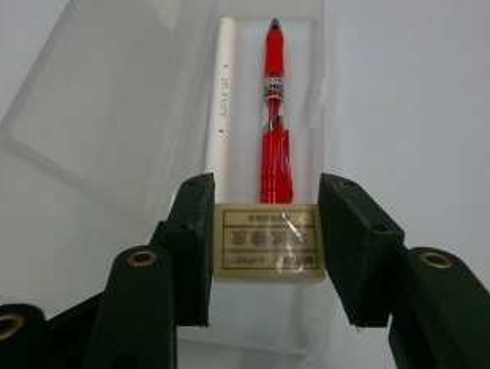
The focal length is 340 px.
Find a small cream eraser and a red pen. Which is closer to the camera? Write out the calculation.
Small cream eraser: pixel (267, 244), depth ≈ 9.9 cm
Red pen: pixel (275, 162), depth ≈ 17.4 cm
Comparison: 9.9 < 17.4
Closer: small cream eraser
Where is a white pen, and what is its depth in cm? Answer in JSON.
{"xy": [222, 89], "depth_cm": 19.9}
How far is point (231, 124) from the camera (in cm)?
20.1
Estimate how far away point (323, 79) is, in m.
0.208
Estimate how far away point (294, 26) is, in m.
0.237
